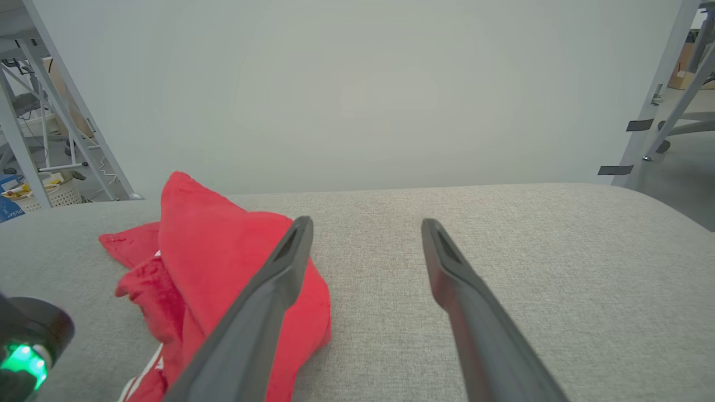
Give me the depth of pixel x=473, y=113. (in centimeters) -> I'd estimate 52.3 cm.
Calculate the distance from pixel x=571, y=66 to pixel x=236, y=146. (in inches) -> Close to 26.8 in.
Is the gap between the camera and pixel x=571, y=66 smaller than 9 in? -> no
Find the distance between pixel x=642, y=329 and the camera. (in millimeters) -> About 185 mm.
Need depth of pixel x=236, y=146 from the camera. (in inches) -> I'd estimate 24.9 in.
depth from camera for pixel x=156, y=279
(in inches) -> Its depth is about 7.5 in.
